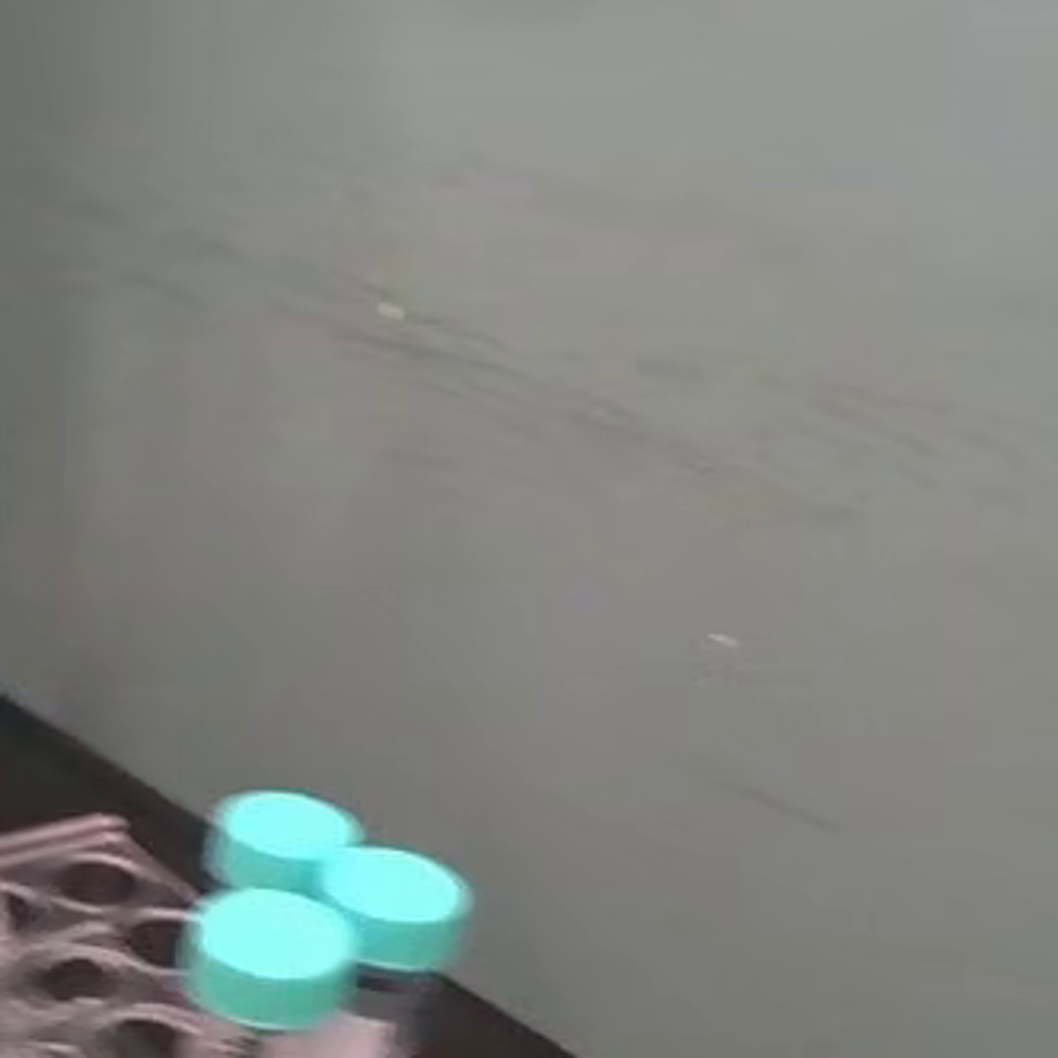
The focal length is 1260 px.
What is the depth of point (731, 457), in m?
0.768
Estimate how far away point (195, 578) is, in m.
1.063
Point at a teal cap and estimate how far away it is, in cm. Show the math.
Pixel: (272, 951)
Edge pixels: (196, 948), (347, 972)
Span in the image = √((347 − 196)² + (972 − 948)²) = 153 px
Real span ≈ 3.1 cm
Depth = focal length × real span ÷ span in the image = 1260 × 3.1 ÷ 153 = 25.5 cm
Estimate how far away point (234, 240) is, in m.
0.977
